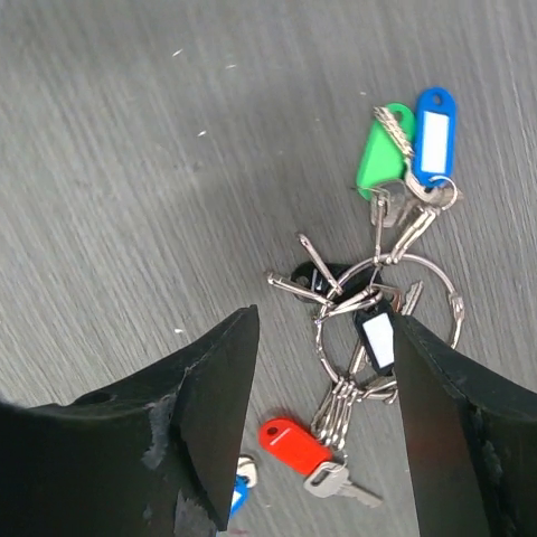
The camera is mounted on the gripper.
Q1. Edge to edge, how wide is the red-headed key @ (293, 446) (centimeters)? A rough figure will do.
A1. 2 cm

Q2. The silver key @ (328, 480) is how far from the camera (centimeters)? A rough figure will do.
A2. 25 cm

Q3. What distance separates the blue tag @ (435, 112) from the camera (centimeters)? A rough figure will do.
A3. 22 cm

